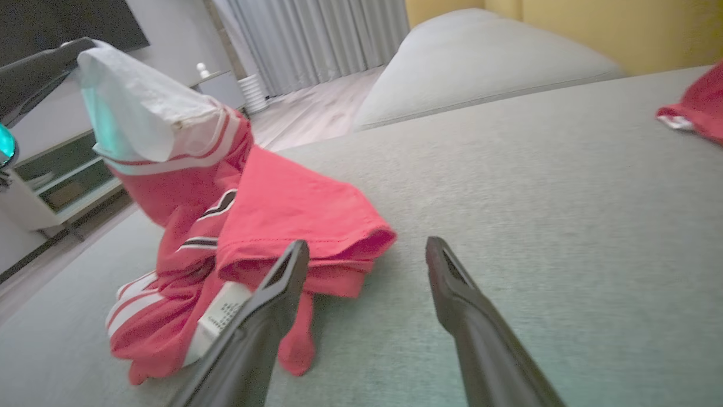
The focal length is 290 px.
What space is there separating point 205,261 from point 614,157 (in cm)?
31.3

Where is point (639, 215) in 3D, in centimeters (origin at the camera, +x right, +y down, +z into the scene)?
(16.6, 0.7, 16.7)

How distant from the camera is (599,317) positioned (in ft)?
0.43

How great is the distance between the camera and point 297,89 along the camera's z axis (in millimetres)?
3930

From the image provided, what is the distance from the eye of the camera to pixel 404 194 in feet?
0.84

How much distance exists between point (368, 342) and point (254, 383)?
0.11 meters

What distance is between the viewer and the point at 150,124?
0.690 feet

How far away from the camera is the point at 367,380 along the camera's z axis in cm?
14.6

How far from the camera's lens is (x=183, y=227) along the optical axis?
233mm

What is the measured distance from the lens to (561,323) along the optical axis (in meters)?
0.14

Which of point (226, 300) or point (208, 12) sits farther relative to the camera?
point (208, 12)

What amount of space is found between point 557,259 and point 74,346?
39.1 centimetres

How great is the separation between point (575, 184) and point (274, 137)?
87.93 inches

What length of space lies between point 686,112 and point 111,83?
0.43 m

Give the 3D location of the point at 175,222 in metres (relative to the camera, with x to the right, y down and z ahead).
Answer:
(-0.149, 0.015, 0.232)

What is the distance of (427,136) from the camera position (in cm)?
34.5

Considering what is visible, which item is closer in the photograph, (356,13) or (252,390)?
(252,390)

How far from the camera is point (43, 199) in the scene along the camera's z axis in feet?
5.06

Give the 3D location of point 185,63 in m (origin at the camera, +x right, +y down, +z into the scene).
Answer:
(-1.655, -1.312, 2.793)

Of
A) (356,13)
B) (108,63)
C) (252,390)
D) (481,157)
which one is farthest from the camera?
(356,13)

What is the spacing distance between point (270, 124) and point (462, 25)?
5.867ft

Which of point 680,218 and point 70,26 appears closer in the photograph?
point 680,218

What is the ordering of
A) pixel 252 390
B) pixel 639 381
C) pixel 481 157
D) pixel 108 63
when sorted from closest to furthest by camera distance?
pixel 252 390 → pixel 639 381 → pixel 108 63 → pixel 481 157
